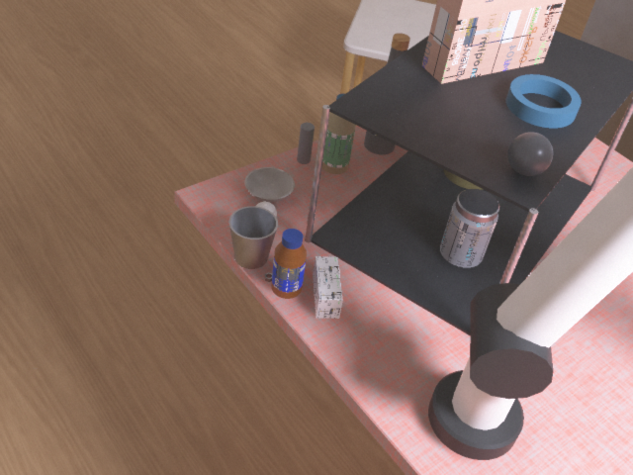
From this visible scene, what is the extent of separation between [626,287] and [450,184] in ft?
1.145

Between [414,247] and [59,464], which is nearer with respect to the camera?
[414,247]

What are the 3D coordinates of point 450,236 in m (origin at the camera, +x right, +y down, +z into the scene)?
(0.213, -0.002, 1.176)

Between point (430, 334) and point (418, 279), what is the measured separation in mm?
107

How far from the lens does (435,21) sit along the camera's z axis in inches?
42.80

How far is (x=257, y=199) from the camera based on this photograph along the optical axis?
1.279 m

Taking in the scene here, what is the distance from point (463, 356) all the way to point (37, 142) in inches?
77.05

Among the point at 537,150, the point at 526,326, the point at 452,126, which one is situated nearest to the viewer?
the point at 526,326

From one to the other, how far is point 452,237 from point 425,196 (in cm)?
17.2

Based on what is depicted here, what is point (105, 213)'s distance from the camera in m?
2.344

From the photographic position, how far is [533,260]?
4.052ft

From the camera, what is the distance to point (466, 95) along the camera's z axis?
1100 millimetres

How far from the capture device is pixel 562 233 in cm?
130.2

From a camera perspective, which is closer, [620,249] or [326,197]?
[620,249]

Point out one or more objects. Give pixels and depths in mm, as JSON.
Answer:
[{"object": "cylinder", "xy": [305, 142], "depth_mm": 1328}, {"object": "bottle", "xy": [289, 265], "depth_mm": 1072}, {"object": "box", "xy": [327, 287], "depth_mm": 1090}]

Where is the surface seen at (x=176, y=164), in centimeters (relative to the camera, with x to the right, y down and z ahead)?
(-48.3, -25.1, 255.4)

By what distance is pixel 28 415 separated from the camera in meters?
1.808

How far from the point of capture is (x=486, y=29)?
3.547ft
